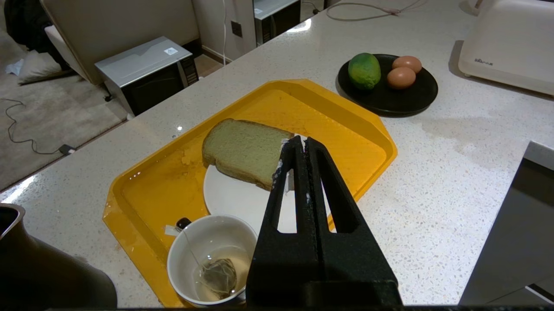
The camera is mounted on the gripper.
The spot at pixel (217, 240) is 5.4 centimeters above the work surface.
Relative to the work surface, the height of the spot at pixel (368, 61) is 6.7 centimeters.
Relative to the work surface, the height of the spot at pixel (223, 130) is 4.4 centimeters.
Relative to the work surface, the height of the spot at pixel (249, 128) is 4.0 centimeters.
